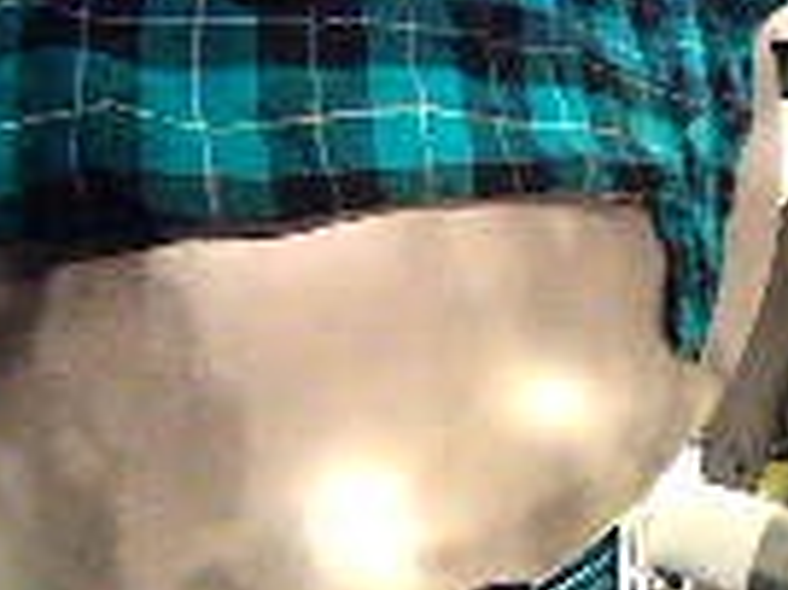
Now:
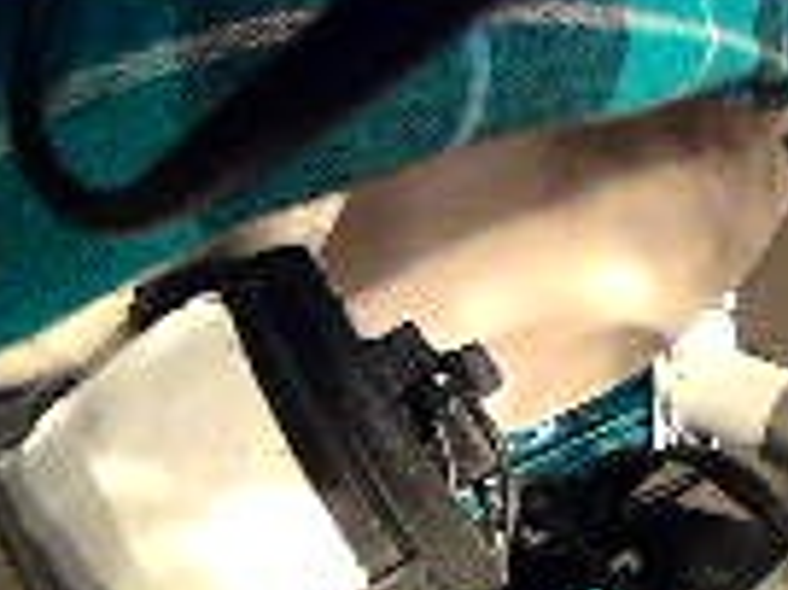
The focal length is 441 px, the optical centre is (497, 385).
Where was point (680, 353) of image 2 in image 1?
[647, 497]
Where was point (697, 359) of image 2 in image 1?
[662, 499]
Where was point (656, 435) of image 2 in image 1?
[621, 582]
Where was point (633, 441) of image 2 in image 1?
out of view
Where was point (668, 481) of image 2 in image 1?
out of view
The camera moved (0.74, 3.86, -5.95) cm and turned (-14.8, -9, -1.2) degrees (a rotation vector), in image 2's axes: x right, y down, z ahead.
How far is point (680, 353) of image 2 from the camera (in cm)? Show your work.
Match in image 1: (647, 497)
Lens distortion: too large to triangulate
Estimated depth ≈ 44.3 cm
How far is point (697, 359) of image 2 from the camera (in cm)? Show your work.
Match in image 1: (662, 499)
Lens distortion: too large to triangulate
Estimated depth ≈ 43.2 cm
